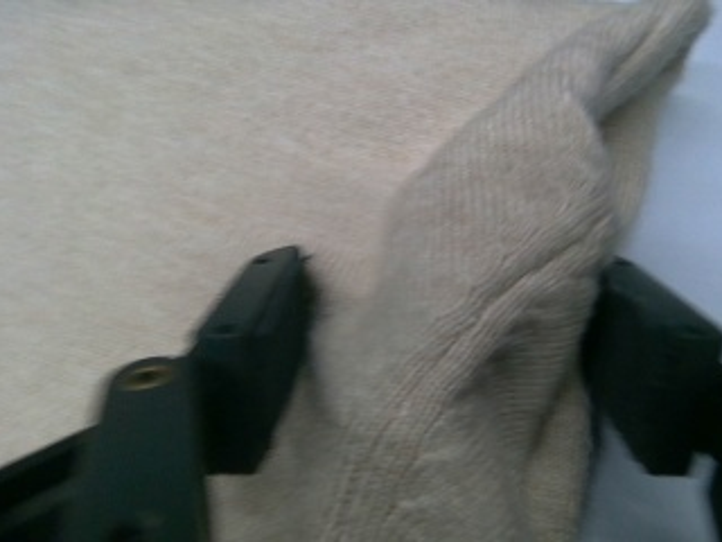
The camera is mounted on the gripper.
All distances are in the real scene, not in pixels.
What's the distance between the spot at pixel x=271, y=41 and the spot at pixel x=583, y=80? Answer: About 0.120 m.
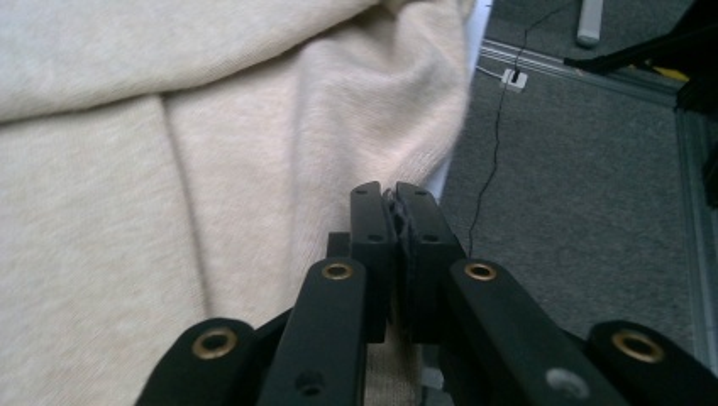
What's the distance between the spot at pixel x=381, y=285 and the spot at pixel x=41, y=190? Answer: About 0.169 m.
